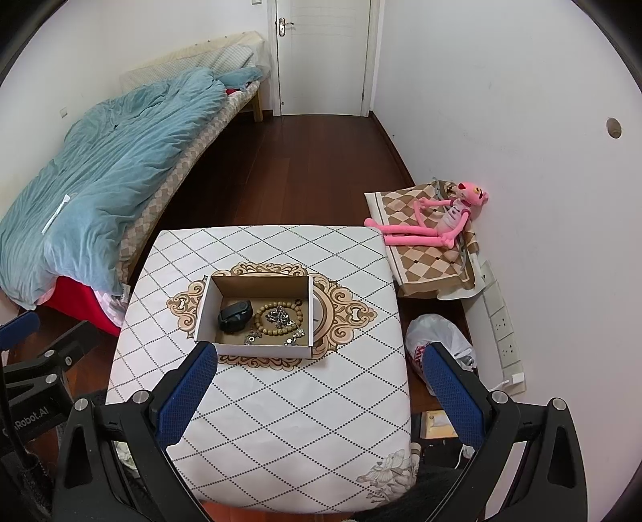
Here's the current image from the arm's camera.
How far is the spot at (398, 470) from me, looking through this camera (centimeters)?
28.5 cm
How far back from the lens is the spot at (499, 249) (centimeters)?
63.0 cm
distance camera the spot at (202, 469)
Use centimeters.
27.5 cm
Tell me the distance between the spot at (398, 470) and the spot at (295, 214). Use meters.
1.185 m
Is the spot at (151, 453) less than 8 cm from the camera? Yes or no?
Yes
